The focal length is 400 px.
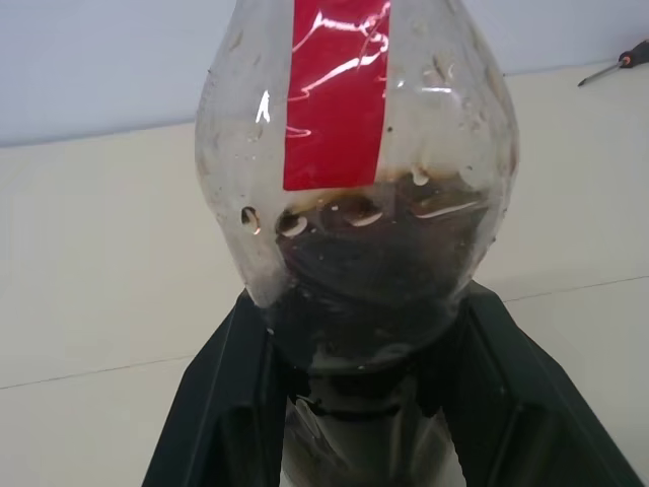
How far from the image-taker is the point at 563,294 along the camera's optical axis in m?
0.20

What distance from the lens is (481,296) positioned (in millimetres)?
76

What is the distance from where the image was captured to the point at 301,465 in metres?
0.08

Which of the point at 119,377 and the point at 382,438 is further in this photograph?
the point at 119,377

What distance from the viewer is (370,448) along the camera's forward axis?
0.07 meters

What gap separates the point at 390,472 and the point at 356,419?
0.73 inches

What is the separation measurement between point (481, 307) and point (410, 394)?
0.067ft

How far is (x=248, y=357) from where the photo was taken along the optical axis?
0.215ft

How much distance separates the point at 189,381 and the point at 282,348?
1.6 centimetres

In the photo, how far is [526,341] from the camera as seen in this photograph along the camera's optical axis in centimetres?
6.8

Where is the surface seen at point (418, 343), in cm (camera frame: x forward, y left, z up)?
(6.6, -1.5, -1.6)

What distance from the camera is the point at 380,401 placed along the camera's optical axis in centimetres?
6.9

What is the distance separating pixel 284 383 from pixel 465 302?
0.118 ft

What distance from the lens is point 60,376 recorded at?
193 millimetres

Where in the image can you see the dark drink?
[376, 279]

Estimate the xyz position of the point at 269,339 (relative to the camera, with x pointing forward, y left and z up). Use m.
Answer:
(0.070, 0.010, -0.016)

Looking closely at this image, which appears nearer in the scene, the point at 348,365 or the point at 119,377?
the point at 348,365
